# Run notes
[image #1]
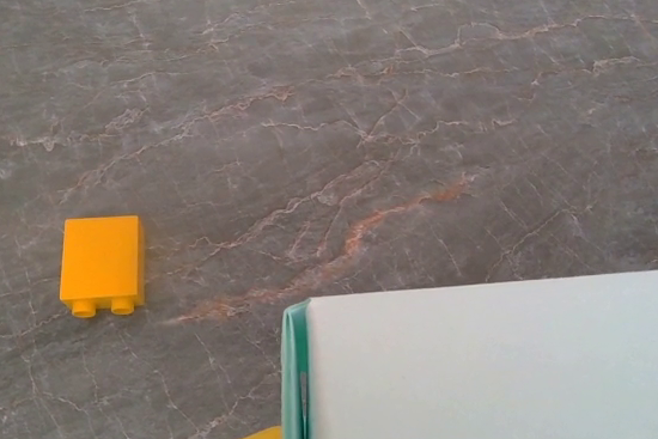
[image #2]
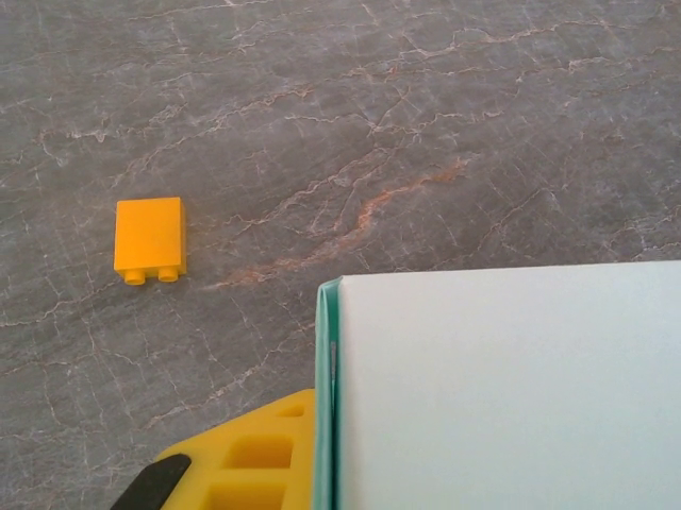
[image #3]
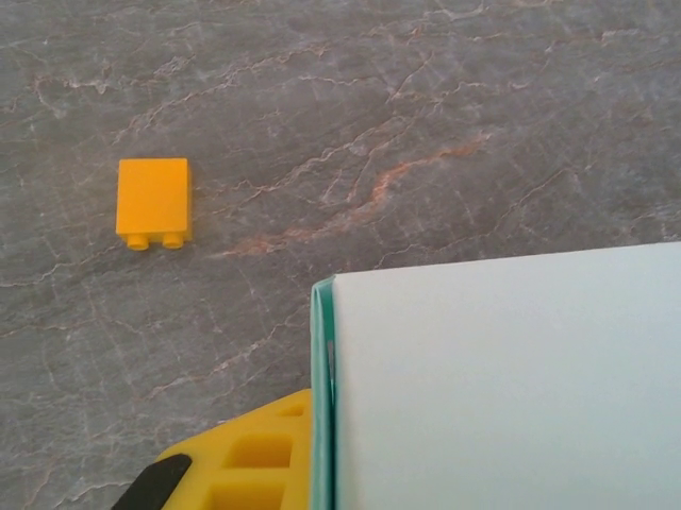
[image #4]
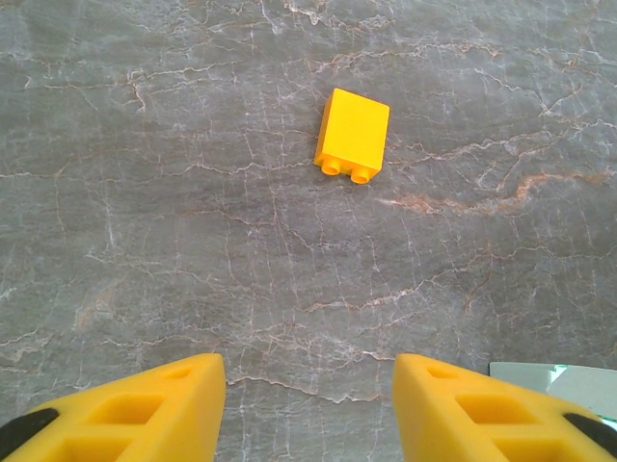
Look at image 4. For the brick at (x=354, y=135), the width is 3.4 cm.
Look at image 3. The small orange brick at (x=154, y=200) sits 19.7 cm from the camera.
